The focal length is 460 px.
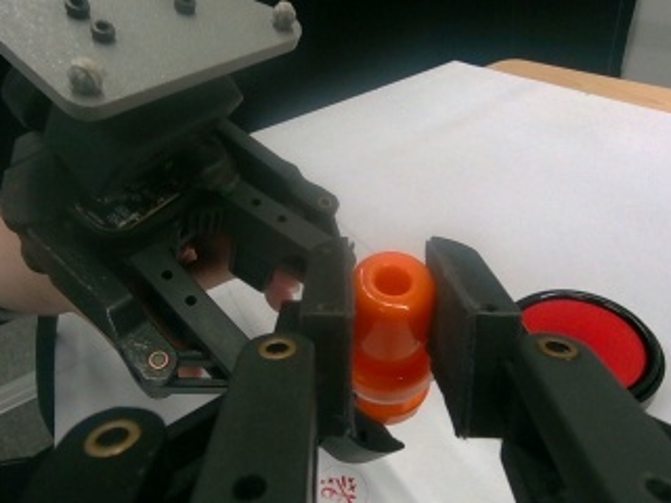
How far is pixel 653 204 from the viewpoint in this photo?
28.6 cm

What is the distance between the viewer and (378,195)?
1.163ft

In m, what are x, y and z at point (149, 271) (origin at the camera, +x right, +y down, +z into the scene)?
(-0.051, 0.005, 0.127)

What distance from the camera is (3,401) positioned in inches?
47.24

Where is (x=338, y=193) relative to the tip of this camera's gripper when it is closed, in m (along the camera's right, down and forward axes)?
(-0.009, -0.053, 0.255)

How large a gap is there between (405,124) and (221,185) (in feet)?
1.119

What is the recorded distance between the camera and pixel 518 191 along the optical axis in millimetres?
324

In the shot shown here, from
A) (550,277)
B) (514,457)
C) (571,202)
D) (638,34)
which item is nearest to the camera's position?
(514,457)

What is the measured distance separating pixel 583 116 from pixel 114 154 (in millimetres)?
414

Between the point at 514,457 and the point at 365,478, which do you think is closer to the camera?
the point at 514,457

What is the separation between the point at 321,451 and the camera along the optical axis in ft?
0.642

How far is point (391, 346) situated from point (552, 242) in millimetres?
220

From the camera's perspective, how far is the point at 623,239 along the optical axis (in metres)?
0.264

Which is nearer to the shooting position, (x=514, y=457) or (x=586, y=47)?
(x=514, y=457)

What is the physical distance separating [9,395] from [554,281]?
1420 mm

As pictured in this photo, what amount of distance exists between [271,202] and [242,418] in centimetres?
10.2

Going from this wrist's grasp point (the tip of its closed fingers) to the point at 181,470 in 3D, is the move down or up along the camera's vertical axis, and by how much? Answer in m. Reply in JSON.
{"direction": "down", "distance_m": 0.024}

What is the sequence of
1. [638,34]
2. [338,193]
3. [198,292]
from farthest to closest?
[638,34]
[338,193]
[198,292]

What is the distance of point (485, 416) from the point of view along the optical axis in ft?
0.253

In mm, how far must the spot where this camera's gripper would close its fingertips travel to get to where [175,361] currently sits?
58

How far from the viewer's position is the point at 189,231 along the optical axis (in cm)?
15.0

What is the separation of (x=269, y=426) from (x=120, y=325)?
0.078 metres

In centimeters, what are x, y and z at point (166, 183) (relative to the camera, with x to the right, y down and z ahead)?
(-4.9, -2.0, 13.4)

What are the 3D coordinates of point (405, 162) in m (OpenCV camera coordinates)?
(0.060, -0.076, 0.389)

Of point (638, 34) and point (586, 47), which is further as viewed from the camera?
point (638, 34)

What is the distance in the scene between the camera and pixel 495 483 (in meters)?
0.172

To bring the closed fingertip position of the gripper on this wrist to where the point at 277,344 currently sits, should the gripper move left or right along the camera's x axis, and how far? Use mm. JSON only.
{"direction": "left", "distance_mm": 21}
